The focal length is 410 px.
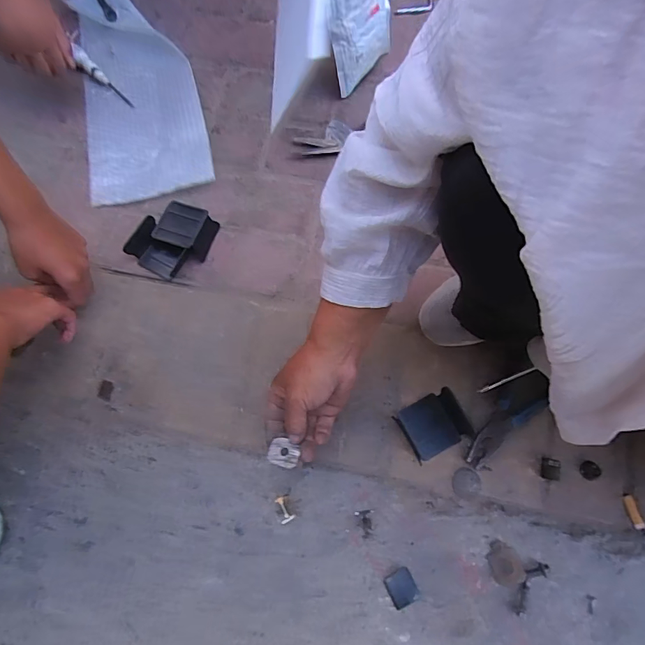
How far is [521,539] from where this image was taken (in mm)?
504

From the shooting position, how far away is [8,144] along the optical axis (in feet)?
2.198

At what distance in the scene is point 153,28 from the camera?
0.723m

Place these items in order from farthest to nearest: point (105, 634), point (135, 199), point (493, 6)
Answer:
point (135, 199)
point (105, 634)
point (493, 6)

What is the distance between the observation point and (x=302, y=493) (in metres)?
0.519

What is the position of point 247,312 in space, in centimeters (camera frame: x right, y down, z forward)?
(-10.7, -1.4, 59.3)

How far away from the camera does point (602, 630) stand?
475 mm

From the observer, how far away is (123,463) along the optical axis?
1.722 feet

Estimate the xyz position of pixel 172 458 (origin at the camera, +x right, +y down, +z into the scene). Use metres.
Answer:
(-0.192, 0.173, 0.528)

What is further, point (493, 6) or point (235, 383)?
point (235, 383)

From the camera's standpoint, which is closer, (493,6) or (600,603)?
(493,6)

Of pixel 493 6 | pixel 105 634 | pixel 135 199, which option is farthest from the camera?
pixel 135 199

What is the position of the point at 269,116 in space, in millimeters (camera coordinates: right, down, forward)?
(-89, -346, 696)

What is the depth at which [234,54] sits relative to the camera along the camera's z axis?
0.719 meters

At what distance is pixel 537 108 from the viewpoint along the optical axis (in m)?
0.167

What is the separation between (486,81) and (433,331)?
1.349 ft

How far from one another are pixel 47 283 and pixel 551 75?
0.576 metres

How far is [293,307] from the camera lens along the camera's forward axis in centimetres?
59.7

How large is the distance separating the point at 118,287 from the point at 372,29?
55.3 cm

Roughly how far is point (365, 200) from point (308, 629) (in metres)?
0.481

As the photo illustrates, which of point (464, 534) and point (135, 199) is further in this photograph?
point (135, 199)

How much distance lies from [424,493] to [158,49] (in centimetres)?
80.9

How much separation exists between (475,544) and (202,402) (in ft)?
1.269
